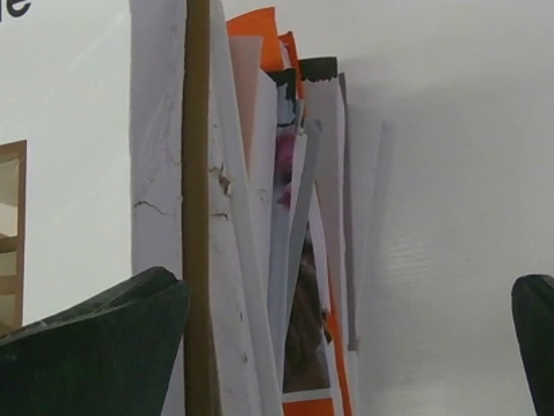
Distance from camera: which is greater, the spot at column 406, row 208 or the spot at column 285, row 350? the spot at column 406, row 208
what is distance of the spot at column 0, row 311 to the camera about 6.2 inches
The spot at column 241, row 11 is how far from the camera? about 17.9 inches
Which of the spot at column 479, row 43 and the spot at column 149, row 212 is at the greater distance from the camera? the spot at column 479, row 43
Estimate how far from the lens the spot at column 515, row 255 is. about 14.4 inches
